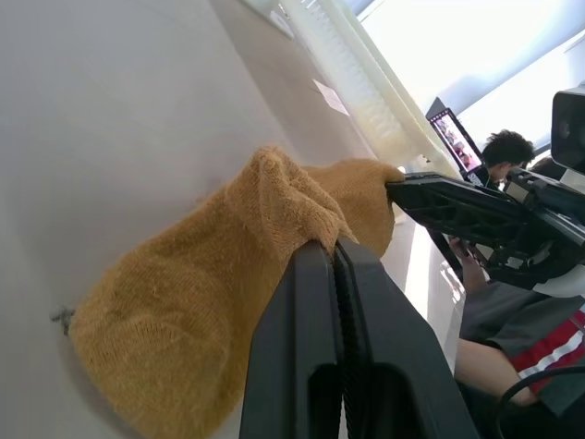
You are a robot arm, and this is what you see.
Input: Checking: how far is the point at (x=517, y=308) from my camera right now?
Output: 81 centimeters
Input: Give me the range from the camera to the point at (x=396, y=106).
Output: 31 centimeters
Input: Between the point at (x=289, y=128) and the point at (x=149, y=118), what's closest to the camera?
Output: the point at (x=149, y=118)
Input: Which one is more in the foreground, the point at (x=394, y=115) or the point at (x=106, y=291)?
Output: the point at (x=106, y=291)
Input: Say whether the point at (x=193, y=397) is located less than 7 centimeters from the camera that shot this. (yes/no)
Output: no
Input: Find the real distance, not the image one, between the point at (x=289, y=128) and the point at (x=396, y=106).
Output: 11 centimeters
